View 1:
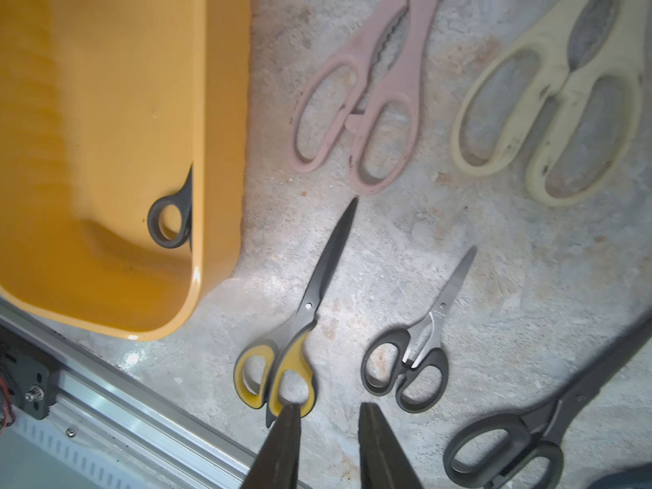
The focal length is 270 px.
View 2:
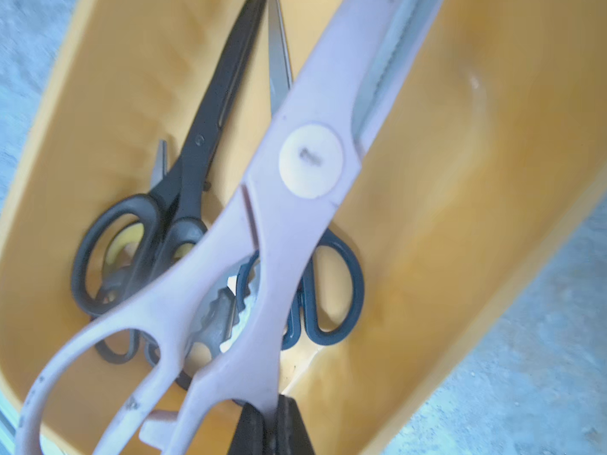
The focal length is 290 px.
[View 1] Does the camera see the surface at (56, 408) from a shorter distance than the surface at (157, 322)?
No

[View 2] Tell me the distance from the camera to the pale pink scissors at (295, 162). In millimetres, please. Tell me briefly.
About 70 mm from the camera.

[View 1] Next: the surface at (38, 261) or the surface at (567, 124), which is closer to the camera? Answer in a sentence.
It looks like the surface at (567, 124) is nearer.

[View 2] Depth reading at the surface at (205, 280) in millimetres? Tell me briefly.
Estimated at 79 mm.

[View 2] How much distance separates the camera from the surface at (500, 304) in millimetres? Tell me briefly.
Somewhere near 99 mm.

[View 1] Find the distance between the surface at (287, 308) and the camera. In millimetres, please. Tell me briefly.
Close to 206 mm.

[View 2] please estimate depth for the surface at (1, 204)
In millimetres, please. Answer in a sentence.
Its depth is about 170 mm.

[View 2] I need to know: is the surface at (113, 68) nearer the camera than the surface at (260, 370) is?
No

